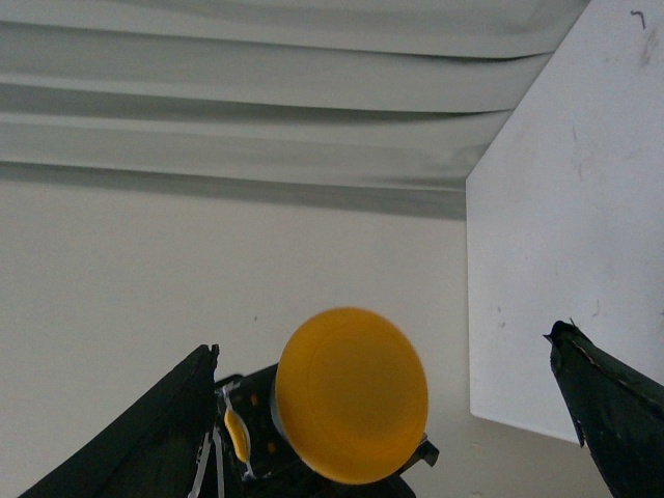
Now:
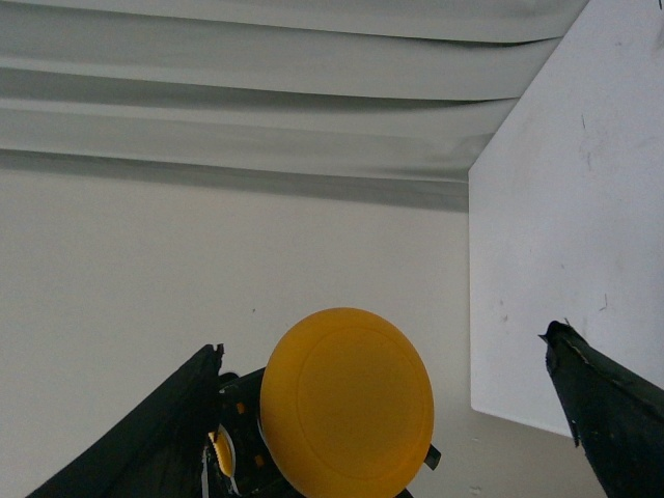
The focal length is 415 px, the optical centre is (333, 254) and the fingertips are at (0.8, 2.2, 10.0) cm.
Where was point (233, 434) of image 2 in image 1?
[248, 422]
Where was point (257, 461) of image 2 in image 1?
[270, 447]
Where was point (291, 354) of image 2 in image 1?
[302, 346]
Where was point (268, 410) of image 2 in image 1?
[283, 396]
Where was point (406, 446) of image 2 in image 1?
[404, 428]
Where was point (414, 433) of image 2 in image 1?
[411, 416]
